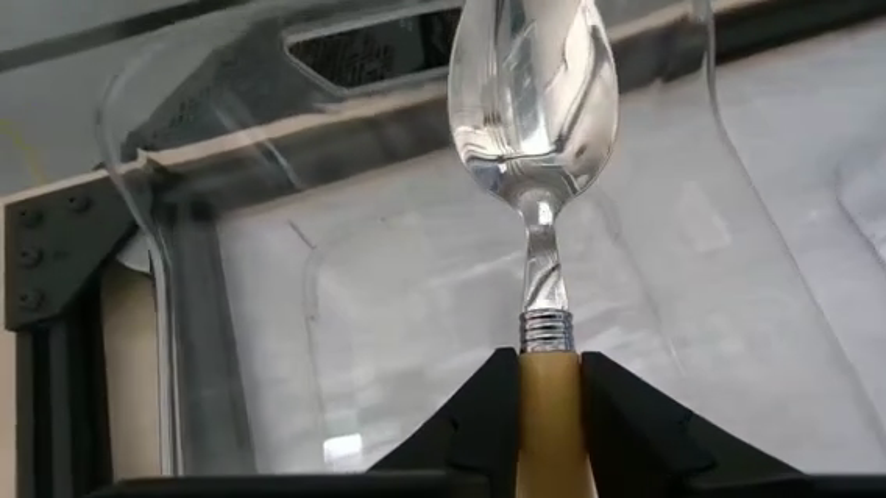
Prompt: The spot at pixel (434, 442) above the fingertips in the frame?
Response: No.

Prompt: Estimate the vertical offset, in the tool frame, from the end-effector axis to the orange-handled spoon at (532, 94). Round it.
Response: The up/down offset of the orange-handled spoon at (532, 94) from the tool axis, in the end effector's frame, is 0.06 m up.

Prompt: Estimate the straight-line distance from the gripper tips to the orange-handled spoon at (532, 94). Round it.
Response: The gap between the jaw tips and the orange-handled spoon at (532, 94) is about 0.06 m.

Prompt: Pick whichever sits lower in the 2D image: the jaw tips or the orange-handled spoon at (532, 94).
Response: In the 2D image, the jaw tips appear lower than the orange-handled spoon at (532, 94).

